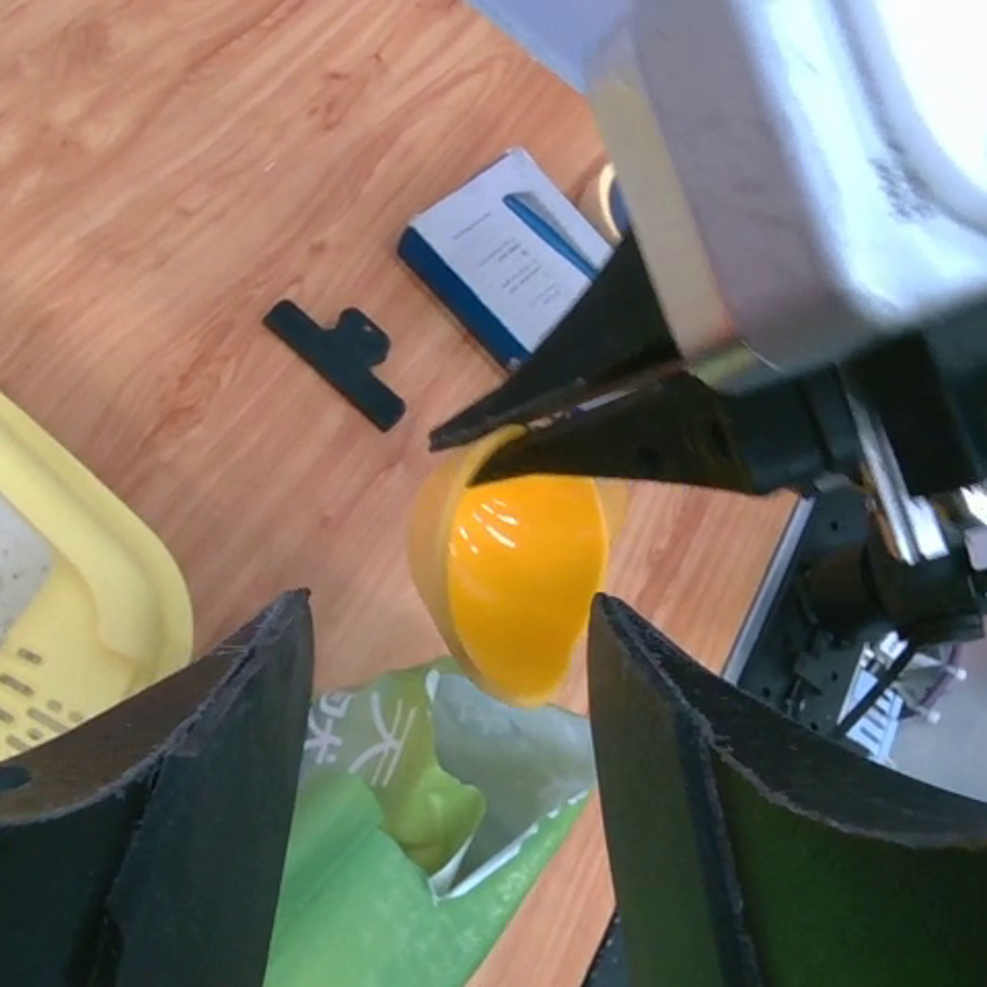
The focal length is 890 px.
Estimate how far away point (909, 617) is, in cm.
51.5
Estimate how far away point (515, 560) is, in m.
0.236
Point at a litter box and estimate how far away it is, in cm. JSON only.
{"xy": [103, 611], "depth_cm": 36.1}
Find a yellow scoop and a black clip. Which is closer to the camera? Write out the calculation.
Yellow scoop: pixel (508, 539), depth ~ 23.6 cm
Black clip: pixel (340, 350), depth ~ 54.2 cm
Comparison: 23.6 < 54.2
Closer: yellow scoop
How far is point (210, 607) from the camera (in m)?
0.478
